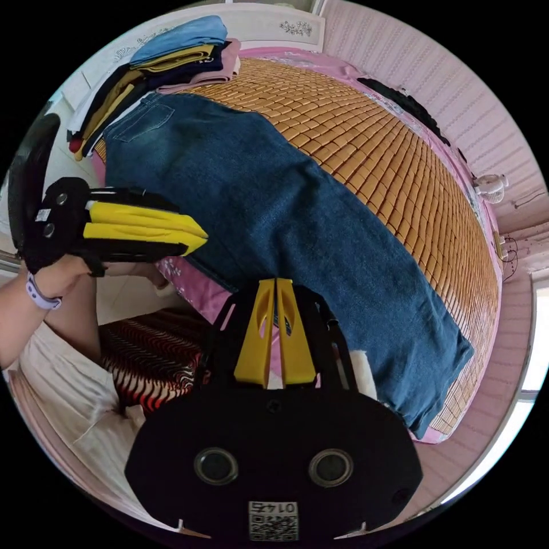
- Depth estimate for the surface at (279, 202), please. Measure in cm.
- approximately 20.0 cm
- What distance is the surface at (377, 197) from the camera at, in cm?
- approximately 24.3 cm
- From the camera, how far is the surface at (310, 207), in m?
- approximately 0.205 m
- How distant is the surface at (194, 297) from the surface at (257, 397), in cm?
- approximately 20.4 cm
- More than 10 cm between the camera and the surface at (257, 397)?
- no
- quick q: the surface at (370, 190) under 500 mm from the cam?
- yes
